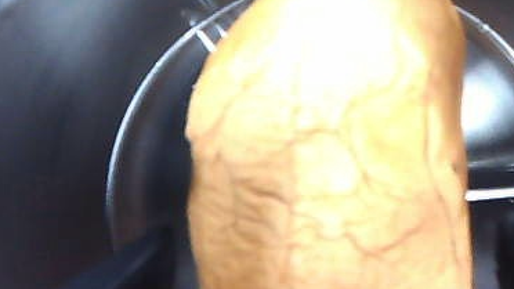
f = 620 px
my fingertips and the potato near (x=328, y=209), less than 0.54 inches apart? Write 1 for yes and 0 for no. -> 0
